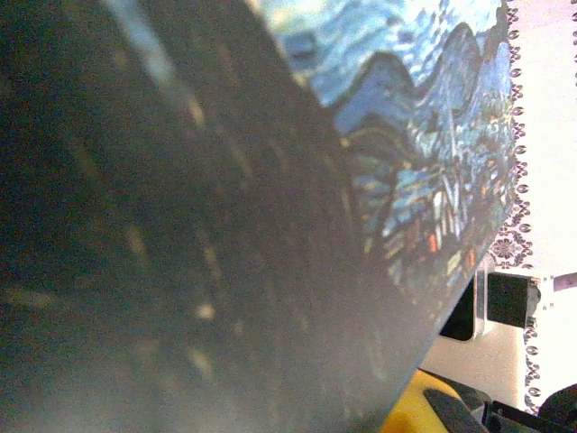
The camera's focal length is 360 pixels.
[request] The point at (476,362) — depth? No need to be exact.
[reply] 16 cm.
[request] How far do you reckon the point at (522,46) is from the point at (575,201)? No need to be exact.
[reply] The distance is about 25 cm.
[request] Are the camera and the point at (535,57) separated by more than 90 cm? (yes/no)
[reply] No
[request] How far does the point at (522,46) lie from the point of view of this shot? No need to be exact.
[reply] About 54 cm.
